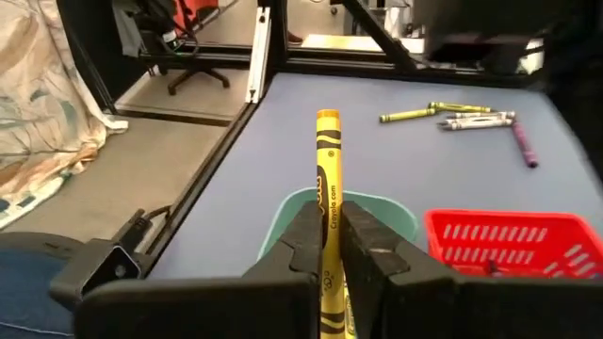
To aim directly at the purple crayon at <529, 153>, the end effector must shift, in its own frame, down.
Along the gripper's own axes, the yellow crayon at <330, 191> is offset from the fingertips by 0.1 cm to the left, 1.4 cm up and 0.4 cm back.
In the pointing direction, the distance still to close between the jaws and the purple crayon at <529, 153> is 23.5 cm.
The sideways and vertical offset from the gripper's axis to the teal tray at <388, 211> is 5.7 cm to the right and 5.9 cm down.
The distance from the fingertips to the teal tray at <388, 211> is 14.3 cm.
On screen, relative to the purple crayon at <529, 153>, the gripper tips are lower.
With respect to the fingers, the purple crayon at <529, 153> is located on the right.
